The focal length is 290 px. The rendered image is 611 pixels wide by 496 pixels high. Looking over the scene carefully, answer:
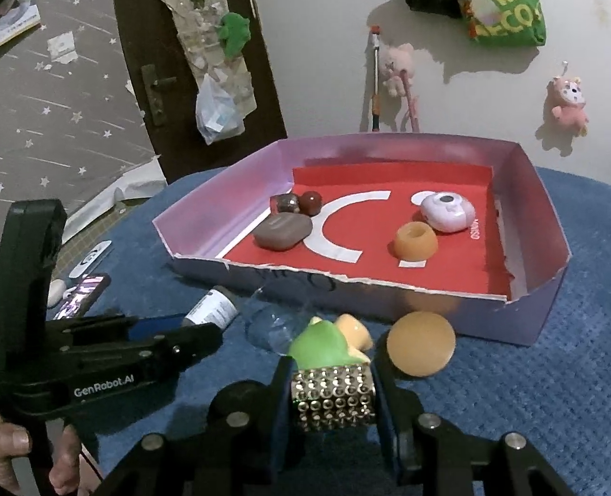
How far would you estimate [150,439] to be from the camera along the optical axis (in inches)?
2.40

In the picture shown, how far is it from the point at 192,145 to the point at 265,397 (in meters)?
1.184

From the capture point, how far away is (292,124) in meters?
1.558

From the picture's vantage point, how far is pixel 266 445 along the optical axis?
0.066 metres

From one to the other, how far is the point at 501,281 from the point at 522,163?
0.428ft

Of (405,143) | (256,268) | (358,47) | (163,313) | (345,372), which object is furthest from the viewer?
(358,47)

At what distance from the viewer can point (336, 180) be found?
0.373 meters

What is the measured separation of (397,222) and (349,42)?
1280 mm

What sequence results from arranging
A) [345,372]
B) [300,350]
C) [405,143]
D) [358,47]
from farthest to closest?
1. [358,47]
2. [405,143]
3. [300,350]
4. [345,372]

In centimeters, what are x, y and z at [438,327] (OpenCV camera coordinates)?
(7.1, 4.1, 14.0)

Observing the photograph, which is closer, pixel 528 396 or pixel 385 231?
pixel 528 396

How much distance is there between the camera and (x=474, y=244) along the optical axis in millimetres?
217

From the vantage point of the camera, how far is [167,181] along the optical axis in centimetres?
98.7

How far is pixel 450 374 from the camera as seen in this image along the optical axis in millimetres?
135

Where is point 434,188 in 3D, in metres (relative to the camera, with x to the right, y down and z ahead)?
(0.146, -0.073, 0.310)

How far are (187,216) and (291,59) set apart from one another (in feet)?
4.601

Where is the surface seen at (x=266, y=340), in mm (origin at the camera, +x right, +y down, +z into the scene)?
(-27, 62, 191)

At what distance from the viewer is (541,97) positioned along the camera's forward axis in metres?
0.802

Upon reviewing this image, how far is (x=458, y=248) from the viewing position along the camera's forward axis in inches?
8.58

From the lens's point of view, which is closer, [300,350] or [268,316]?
[300,350]

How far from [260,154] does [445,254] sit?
0.269m

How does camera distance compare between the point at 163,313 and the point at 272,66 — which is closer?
the point at 163,313

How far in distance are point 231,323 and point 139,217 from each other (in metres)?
0.440
